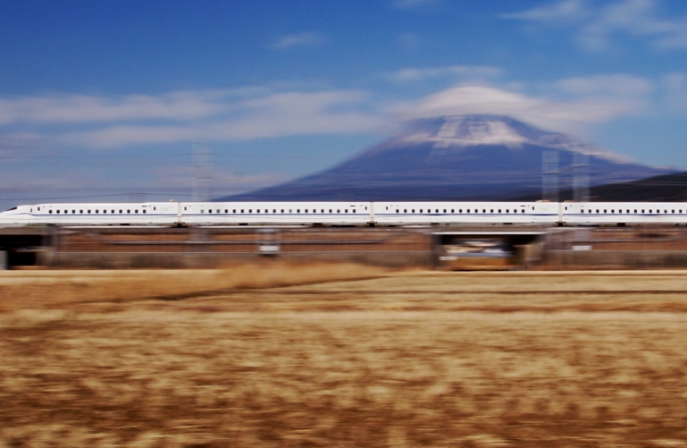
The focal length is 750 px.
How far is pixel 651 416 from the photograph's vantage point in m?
8.92

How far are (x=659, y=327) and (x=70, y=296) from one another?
1695 cm

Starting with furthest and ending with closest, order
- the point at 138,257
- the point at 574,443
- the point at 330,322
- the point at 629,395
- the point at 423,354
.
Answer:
the point at 138,257, the point at 330,322, the point at 423,354, the point at 629,395, the point at 574,443

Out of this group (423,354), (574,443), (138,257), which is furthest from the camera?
(138,257)

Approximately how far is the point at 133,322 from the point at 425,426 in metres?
10.1

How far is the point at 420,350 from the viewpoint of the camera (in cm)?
1299

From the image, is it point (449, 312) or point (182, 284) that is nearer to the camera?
point (449, 312)

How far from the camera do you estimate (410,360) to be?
12.0 m

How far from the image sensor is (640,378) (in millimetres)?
10855

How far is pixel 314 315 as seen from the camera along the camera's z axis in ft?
60.4

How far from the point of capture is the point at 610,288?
27863 mm

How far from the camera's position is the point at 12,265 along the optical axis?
56286mm

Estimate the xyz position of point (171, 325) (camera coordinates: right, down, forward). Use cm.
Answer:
(-372, 220, 1619)

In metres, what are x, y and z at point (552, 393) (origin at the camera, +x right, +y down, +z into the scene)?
(2.71, 2.19, 9.93)

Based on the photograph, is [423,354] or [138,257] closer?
[423,354]

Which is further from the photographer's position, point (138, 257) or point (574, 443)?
point (138, 257)

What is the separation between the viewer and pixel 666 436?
816 centimetres

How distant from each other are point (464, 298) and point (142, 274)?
1834 cm

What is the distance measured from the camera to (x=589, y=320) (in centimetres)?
1738

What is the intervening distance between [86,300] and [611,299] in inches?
623

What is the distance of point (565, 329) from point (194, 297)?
12.0 m

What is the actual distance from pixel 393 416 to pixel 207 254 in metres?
36.8

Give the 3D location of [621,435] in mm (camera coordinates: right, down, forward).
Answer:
(2955, 2245, 8185)
